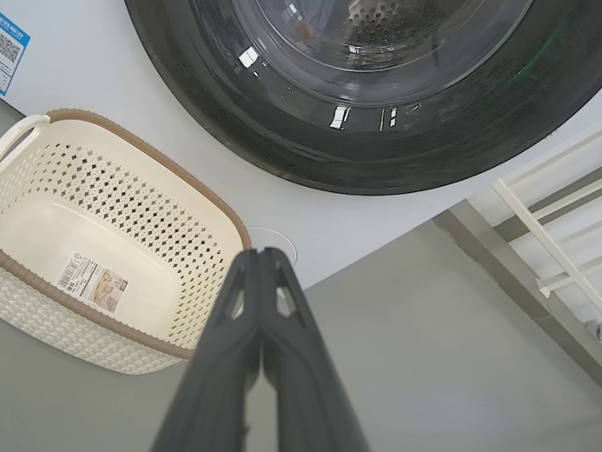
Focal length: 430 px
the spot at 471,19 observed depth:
38.1 centimetres
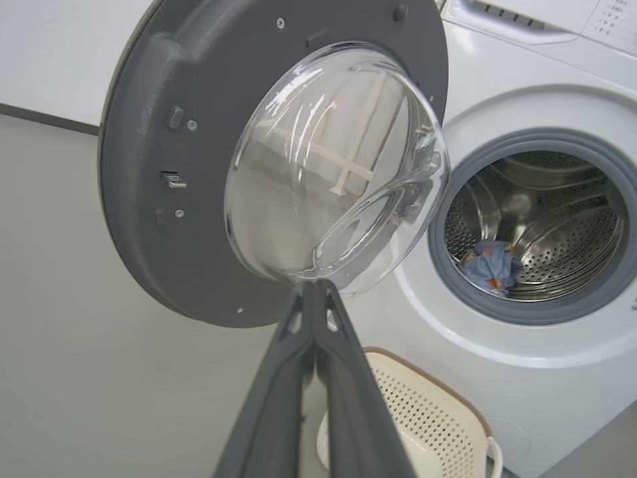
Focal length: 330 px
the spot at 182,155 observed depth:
23.4 centimetres
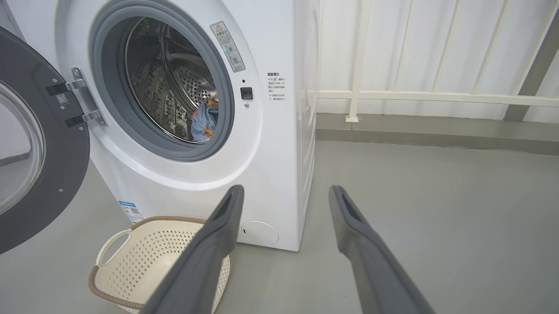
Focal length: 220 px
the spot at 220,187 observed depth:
46.6 centimetres
